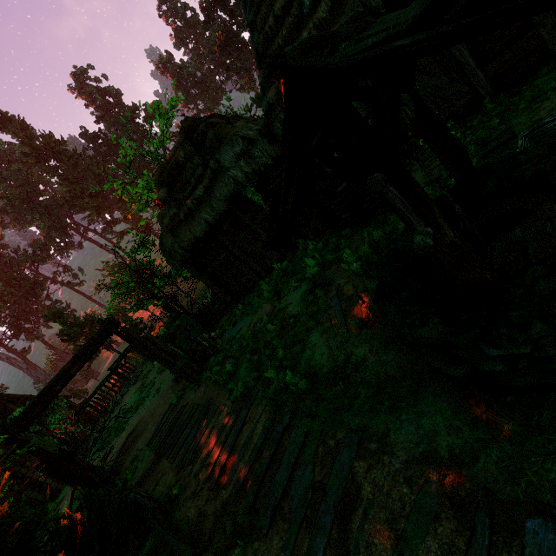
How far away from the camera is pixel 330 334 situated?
5.05 m

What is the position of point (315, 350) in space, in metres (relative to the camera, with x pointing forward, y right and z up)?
(5.06, 0.69, -1.32)

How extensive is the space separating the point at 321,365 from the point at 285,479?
1678mm

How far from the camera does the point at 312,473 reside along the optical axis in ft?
11.2

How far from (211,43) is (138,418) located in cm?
5524

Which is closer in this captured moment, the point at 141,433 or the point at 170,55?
the point at 141,433

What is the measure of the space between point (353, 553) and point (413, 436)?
117 centimetres

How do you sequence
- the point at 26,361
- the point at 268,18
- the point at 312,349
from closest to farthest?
the point at 312,349 < the point at 268,18 < the point at 26,361

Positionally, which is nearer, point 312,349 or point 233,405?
point 312,349

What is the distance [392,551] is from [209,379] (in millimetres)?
6449

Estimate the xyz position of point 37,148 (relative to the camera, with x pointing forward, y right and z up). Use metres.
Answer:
(43.44, -37.53, 20.16)

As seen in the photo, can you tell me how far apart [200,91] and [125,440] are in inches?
2098

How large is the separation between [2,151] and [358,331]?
7050 cm

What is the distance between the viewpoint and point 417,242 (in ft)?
5.52

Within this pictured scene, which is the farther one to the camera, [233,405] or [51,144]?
[51,144]

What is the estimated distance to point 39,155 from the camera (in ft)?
145

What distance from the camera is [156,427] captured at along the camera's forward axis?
9.63 metres

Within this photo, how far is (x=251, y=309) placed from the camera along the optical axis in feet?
33.2

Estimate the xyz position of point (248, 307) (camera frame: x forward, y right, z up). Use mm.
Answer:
(10883, -1173, -1139)

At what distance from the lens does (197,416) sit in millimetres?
7430

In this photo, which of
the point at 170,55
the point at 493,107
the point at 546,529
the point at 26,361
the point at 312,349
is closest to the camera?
the point at 546,529

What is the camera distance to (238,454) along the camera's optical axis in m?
4.88

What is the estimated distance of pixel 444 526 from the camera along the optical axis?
2158 millimetres
